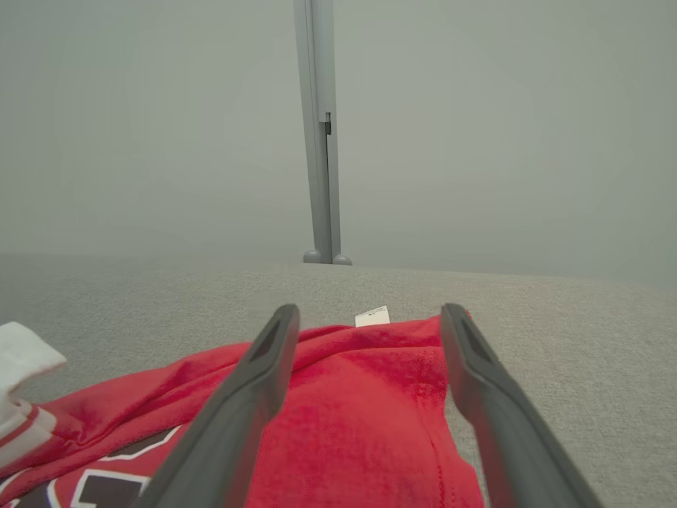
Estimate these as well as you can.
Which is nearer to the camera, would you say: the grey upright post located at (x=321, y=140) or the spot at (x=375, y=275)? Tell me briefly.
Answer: Going with the spot at (x=375, y=275).
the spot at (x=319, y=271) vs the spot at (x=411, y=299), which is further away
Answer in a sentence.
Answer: The spot at (x=319, y=271) sits farther back.
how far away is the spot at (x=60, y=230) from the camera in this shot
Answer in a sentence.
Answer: I'd say 850 mm.
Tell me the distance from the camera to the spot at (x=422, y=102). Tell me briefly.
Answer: 577 mm.
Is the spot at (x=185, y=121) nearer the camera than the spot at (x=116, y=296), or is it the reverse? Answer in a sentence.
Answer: The spot at (x=116, y=296) is closer.
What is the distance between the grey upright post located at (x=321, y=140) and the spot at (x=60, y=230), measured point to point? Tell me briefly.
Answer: Just about 669 mm.
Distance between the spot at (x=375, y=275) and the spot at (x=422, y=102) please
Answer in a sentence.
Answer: The distance is about 355 mm.
